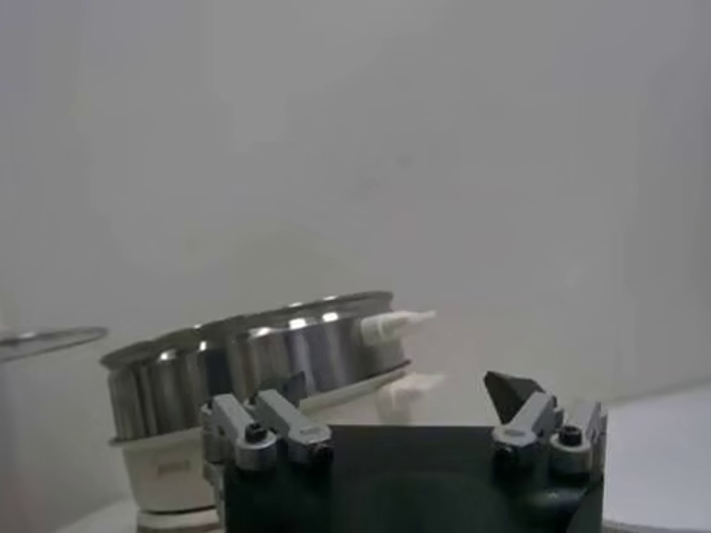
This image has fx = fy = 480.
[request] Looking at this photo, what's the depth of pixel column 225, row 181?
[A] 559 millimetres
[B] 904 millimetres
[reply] B
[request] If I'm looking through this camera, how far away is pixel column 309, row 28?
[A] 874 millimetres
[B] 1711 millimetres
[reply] A
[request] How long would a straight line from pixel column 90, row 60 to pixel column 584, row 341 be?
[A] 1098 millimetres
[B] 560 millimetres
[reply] A
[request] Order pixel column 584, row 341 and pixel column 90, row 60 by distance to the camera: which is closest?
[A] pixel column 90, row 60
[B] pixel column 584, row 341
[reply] B
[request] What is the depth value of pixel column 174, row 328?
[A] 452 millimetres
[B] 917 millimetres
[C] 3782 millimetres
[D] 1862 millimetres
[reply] B
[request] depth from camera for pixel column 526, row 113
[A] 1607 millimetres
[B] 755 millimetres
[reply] B
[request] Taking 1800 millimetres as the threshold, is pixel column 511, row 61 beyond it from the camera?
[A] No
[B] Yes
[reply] A
